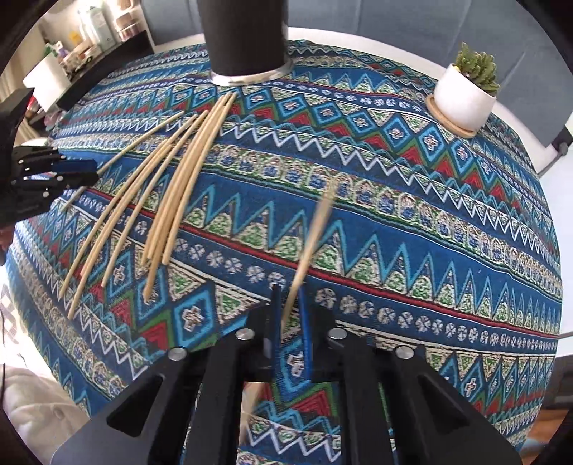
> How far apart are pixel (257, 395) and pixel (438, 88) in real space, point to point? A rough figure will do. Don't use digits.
thirty-six centimetres
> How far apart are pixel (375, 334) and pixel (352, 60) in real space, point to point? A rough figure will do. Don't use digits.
thirty-one centimetres
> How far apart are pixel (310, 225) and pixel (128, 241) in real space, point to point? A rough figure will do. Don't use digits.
fourteen centimetres
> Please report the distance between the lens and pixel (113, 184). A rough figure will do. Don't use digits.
seventeen centimetres
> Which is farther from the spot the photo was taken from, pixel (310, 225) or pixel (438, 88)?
pixel (438, 88)
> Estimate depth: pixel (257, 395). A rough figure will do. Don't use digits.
ten centimetres
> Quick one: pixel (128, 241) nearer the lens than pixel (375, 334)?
no
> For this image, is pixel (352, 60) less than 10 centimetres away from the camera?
no
